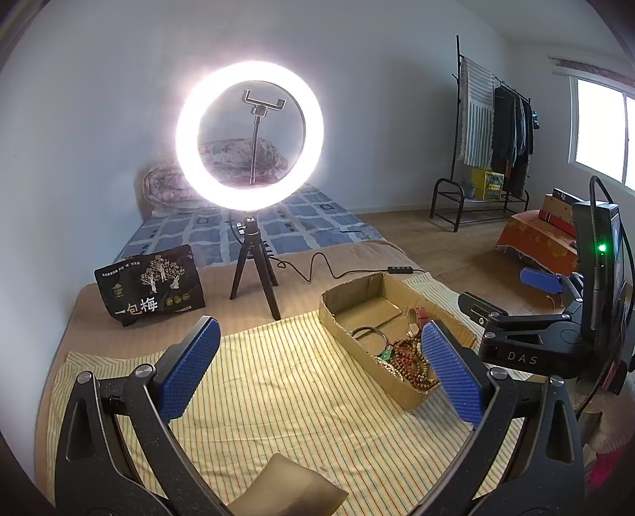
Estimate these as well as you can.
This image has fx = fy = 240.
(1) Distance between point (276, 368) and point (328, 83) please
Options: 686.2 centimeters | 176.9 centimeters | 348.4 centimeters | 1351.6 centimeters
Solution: 176.9 centimeters
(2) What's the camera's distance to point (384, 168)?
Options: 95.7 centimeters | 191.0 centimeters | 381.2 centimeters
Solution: 191.0 centimeters
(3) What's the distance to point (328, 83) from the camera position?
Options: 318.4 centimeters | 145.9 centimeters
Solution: 145.9 centimeters
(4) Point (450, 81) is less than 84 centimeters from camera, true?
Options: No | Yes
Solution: No
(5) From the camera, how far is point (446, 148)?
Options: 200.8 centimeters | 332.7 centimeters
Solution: 200.8 centimeters
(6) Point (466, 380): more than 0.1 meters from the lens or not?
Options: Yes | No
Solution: No
